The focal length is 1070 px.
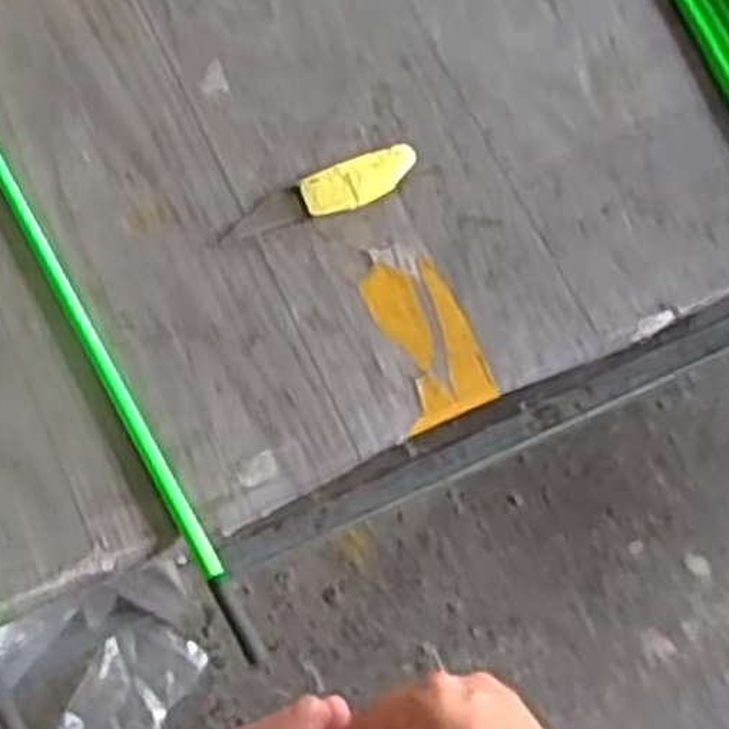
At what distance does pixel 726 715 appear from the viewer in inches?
48.11

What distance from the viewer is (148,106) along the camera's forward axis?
52.5cm

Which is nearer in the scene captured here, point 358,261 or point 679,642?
point 358,261

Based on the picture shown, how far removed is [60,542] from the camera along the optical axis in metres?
0.462

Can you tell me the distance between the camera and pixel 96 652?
3.858 feet

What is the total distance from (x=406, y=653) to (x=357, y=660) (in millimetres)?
56

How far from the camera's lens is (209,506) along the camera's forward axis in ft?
1.567

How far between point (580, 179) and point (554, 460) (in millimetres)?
782

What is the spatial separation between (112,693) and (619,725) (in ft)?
1.812

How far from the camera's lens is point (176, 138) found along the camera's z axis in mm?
523

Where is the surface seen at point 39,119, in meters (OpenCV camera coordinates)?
(-0.161, -0.121, 0.513)

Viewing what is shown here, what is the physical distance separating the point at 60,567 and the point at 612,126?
0.343 metres

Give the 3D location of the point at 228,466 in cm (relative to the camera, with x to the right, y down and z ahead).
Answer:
(-6.2, 4.6, 48.3)

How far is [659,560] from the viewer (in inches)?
50.01

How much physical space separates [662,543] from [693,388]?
0.187 meters

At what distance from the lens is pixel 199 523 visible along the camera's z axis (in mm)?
470

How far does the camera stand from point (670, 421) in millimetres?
1309

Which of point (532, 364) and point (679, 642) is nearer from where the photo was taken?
point (532, 364)

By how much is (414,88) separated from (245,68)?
0.281 feet

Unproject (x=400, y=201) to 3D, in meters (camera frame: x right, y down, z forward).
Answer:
(0.016, -0.080, 0.527)
